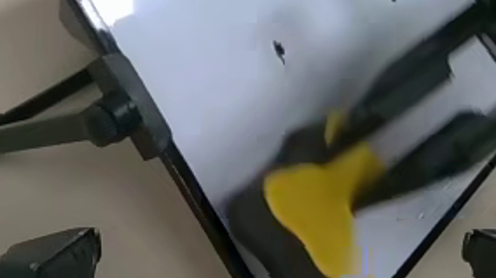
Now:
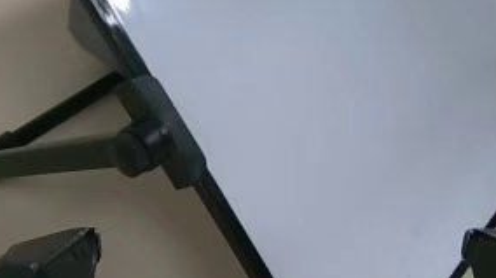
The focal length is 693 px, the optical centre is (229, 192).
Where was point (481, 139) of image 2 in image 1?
hidden
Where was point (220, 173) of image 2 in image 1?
[187, 147]
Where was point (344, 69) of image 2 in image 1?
[313, 54]
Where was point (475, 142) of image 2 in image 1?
hidden
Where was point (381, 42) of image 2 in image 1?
[350, 30]
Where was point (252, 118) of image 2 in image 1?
[219, 97]
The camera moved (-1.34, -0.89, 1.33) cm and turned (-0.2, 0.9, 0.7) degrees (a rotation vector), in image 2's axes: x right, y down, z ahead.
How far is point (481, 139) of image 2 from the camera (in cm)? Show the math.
Match in image 1: hidden, so can't triangulate
Depth by eye ~ 27.2 cm
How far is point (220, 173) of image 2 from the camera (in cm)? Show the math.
Match in image 1: (187, 147)
Lens distortion: small
Corrected for the turn = (187, 147) rotated by (0.2, -0.9, -0.7) degrees = (175, 145)
Disparity in x = 175 - 220 = -45 px
Pixels from centre = 175 - 229 = -54 px
Depth = (focal length * move right - pixels from centre * move ahead) / disparity = (693 * (-1.34) - (-54) * 1.33) / (-45) = (-928.62 - (-71.82)) / (-45) = -856.8 / (-45) = 19.0 cm
